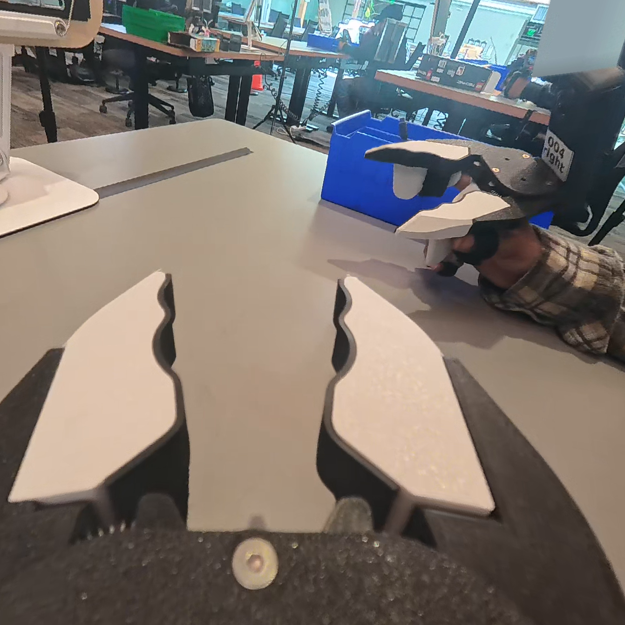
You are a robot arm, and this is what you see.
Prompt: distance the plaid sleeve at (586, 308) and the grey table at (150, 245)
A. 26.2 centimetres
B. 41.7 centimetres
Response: B

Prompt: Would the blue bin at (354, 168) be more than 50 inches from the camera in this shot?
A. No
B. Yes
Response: A

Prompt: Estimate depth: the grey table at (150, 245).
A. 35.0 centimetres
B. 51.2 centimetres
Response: A

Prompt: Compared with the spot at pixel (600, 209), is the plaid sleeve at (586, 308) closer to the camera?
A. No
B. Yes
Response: B

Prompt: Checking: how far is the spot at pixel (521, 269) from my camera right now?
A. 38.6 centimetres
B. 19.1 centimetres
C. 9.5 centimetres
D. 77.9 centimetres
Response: A

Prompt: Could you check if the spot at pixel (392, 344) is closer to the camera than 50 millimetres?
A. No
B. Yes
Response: A

